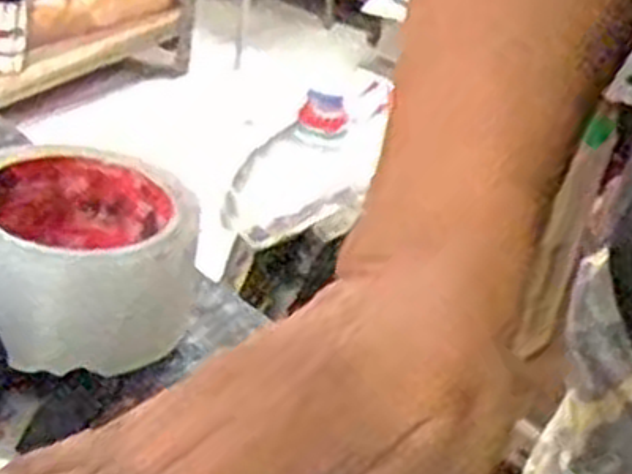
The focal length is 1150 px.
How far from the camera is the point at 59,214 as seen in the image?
1.589ft

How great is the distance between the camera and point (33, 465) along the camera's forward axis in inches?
12.75

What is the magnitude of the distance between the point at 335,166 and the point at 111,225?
118.0 centimetres

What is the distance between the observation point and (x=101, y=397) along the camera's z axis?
16.37 inches

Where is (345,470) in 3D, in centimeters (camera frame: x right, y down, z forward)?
(0.7, 6.0, 29.7)

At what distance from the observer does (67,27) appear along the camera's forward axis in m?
2.448

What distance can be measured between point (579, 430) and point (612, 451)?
18mm

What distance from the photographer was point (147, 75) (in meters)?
2.715

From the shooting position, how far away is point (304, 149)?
1639 mm

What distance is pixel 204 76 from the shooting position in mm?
2895

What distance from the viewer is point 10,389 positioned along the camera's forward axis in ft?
1.333

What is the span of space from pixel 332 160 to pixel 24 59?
35.65 inches

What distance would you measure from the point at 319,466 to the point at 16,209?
9.24 inches

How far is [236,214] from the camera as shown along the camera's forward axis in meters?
1.654

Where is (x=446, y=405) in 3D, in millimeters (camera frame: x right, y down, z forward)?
(34, 45, 310)

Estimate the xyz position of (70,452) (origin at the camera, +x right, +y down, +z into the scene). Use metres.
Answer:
(-0.071, 0.063, 0.327)
